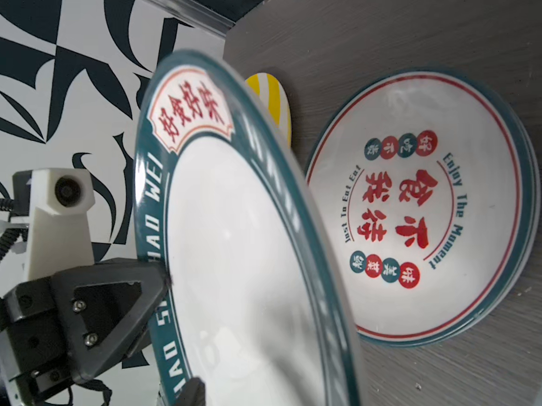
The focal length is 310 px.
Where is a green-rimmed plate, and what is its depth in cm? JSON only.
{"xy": [421, 176], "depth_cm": 24.6}
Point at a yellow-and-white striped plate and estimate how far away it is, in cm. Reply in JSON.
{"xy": [263, 83], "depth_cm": 48.2}
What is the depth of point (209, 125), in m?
0.11
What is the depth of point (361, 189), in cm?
29.0
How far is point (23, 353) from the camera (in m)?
0.19
